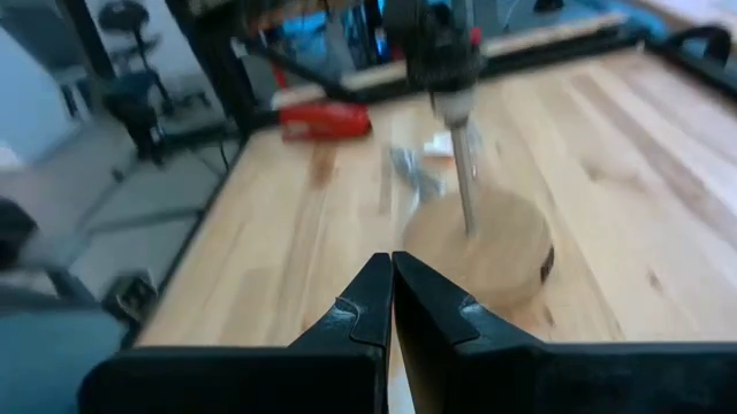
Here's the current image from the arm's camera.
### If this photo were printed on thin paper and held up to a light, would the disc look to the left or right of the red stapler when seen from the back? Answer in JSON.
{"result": "left"}

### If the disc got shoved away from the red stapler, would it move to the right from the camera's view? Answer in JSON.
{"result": "yes"}

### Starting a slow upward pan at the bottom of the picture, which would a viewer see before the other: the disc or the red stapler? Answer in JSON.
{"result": "the disc"}

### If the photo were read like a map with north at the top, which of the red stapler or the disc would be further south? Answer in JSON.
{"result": "the disc"}

